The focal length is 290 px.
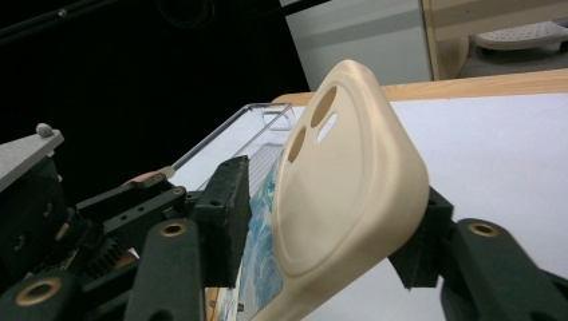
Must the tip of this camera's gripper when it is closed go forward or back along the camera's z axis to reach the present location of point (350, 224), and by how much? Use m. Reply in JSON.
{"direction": "back", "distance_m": 0.042}

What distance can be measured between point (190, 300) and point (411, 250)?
0.179 ft

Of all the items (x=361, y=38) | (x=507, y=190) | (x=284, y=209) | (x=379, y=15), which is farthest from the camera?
(x=361, y=38)

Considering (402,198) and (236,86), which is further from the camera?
(236,86)

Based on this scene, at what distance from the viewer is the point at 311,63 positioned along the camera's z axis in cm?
173.8

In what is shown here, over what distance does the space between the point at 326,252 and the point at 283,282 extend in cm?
2.3

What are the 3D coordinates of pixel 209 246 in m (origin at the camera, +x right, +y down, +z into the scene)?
(-0.019, 0.022, 0.073)

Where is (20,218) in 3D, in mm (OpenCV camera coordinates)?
(-117, 26, 128)

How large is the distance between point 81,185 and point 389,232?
1315mm

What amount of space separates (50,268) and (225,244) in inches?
4.80

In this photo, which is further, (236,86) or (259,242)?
(236,86)

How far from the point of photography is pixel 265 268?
0.347ft

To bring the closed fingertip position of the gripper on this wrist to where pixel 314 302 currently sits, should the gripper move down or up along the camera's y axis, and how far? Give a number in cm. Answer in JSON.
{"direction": "down", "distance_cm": 3.4}

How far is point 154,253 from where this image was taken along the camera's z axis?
0.060 m

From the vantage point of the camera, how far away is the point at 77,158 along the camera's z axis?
3.578 feet

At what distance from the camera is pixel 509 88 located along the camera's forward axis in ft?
1.245

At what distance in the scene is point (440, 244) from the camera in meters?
0.069

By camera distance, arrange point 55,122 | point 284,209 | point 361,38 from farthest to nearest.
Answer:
1. point 361,38
2. point 55,122
3. point 284,209

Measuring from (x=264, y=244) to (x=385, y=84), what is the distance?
1607 millimetres

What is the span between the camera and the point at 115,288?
0.205 ft

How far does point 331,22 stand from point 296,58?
0.846 ft

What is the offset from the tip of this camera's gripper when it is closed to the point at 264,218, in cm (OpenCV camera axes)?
(-1.7, 1.9, 1.4)

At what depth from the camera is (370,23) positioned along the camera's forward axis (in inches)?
55.19

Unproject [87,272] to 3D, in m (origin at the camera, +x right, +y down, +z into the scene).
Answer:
(-0.101, 0.058, 0.149)

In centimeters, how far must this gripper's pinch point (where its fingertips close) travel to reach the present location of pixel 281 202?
1.4

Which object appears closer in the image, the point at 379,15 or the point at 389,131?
the point at 389,131

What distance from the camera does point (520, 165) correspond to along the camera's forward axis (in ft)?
0.839
